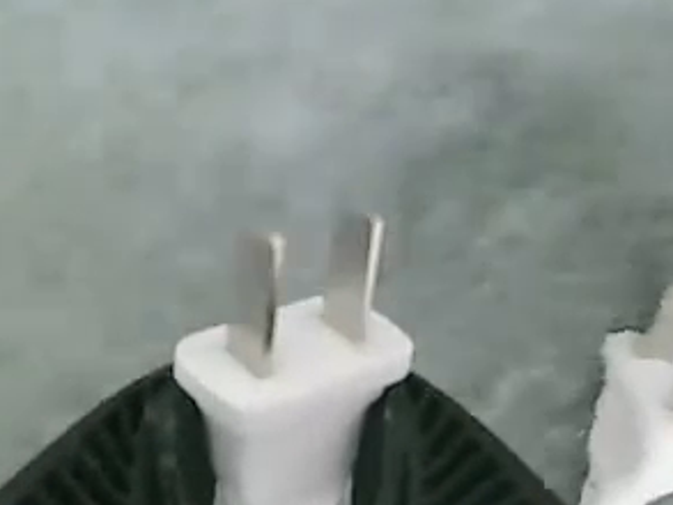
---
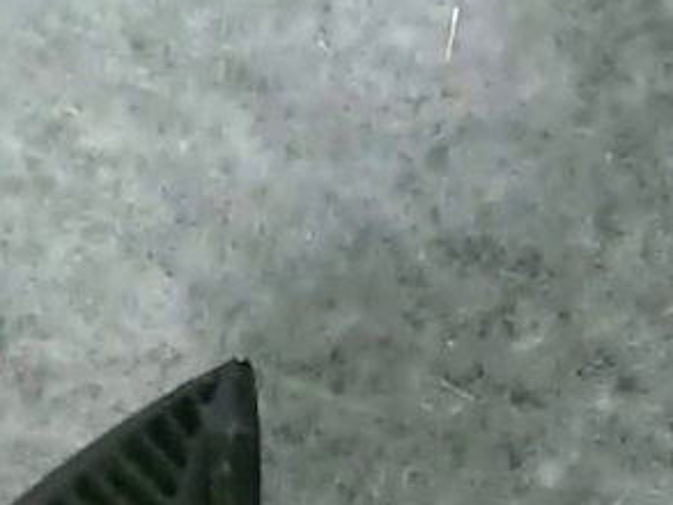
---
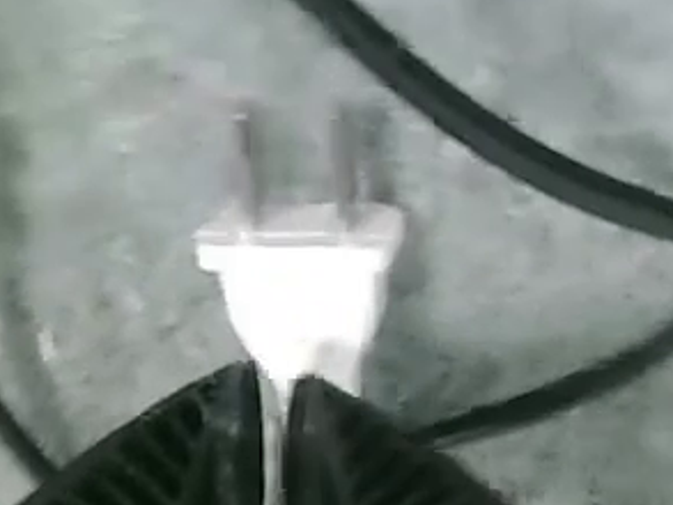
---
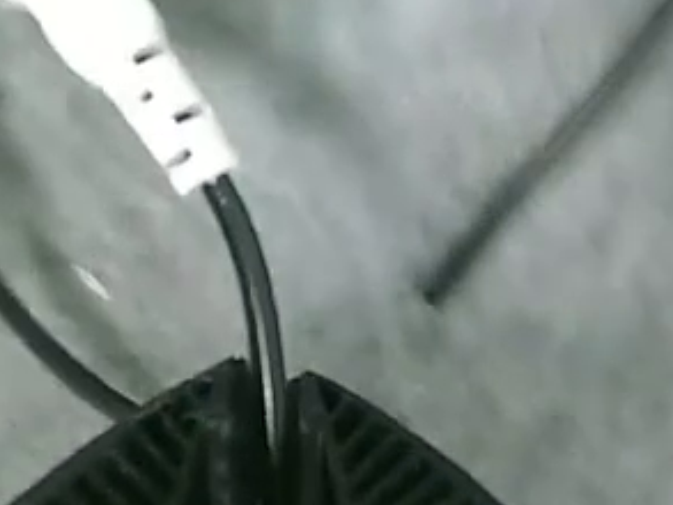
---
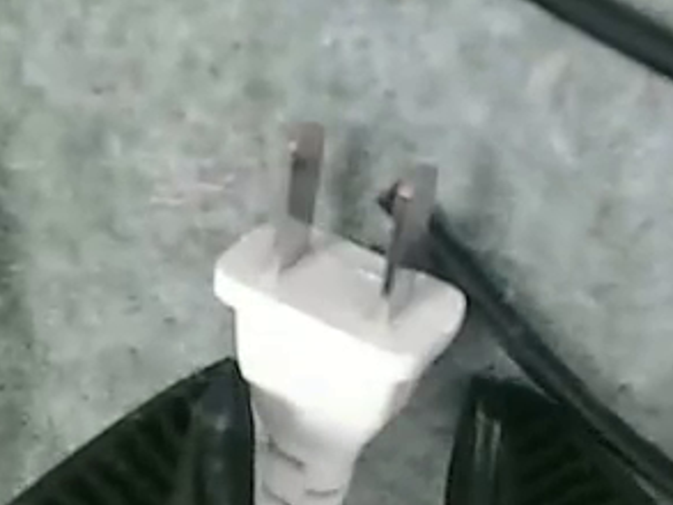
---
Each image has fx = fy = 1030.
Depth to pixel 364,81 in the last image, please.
Roughly 104 millimetres.

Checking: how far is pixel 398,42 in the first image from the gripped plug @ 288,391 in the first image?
My estimate is 56 millimetres.

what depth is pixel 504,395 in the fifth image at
Close to 116 millimetres.

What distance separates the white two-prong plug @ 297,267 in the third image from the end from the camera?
Looks like 133 millimetres.

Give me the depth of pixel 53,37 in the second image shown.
Estimated at 144 millimetres.

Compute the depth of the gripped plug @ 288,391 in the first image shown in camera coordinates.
Depth: 115 millimetres.

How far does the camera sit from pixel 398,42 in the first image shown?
That's 145 millimetres.

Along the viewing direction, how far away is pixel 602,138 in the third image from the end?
124 millimetres or so.

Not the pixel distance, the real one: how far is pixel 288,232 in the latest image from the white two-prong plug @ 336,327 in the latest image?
12 millimetres or so.

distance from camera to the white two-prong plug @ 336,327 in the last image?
Its depth is about 105 millimetres.

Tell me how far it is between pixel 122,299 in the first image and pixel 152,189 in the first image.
19 millimetres

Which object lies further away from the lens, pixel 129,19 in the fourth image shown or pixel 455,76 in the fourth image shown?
Pixel 455,76 in the fourth image shown lies farther out.

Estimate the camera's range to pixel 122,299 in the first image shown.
I'd estimate 159 millimetres.

